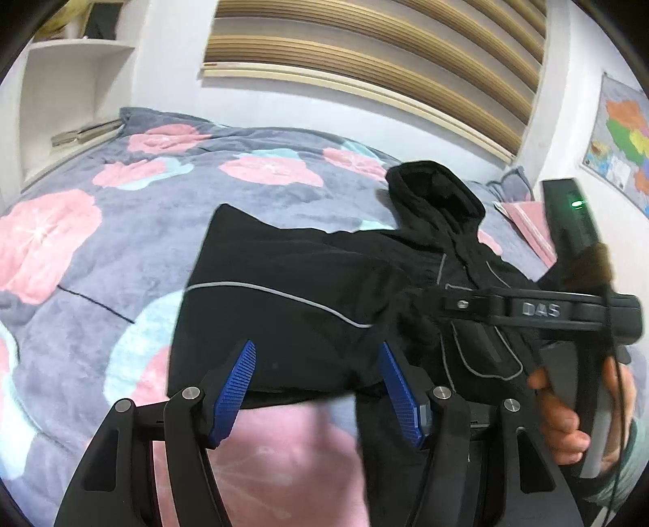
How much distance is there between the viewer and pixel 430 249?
1.331 ft

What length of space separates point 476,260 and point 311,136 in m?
0.662

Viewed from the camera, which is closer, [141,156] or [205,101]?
[141,156]

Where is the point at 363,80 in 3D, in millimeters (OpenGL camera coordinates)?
(150, 672, -657)

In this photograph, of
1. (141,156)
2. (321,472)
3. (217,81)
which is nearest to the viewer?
(321,472)

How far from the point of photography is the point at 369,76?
64.7 cm

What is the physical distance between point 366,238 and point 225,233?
218 mm

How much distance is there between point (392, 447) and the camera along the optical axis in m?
0.143

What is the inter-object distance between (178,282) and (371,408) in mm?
221

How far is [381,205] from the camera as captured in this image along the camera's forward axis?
53.5cm

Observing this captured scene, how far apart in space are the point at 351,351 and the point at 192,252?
8.47 inches

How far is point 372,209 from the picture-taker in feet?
1.675

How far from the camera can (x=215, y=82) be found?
0.621 meters

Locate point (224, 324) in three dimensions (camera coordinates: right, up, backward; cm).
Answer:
(-6.4, -3.3, -16.0)

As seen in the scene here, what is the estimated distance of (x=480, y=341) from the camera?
267 mm

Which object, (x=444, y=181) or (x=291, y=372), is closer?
(x=291, y=372)

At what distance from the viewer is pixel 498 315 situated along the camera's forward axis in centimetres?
11.3

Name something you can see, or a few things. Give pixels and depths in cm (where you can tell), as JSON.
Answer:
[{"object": "black hooded jacket", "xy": [292, 316], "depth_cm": 17.9}, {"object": "bed", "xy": [102, 211]}, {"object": "colourful map", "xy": [621, 138]}, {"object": "hood", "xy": [434, 191], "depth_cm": 54.9}]
